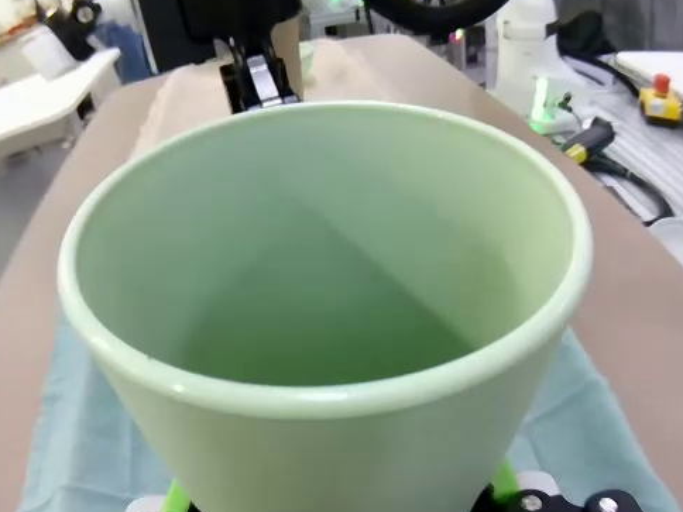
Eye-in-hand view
> Compare the depth of the spot at column 673, row 31 and the spot at column 573, row 151. Which is farther? Format: JSON
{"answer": "spot at column 673, row 31"}
> Compare the depth of the spot at column 299, row 181 and the spot at column 67, row 347. Which is farther? Format: JSON
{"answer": "spot at column 67, row 347"}
> Compare the depth of the spot at column 202, row 109 and the spot at column 425, row 287. Which is farther? Format: JSON
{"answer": "spot at column 202, row 109"}
> How far away from the viewer does the spot at column 181, row 282 sit in cm? Roughly is fine. Format: JSON
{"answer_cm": 11}
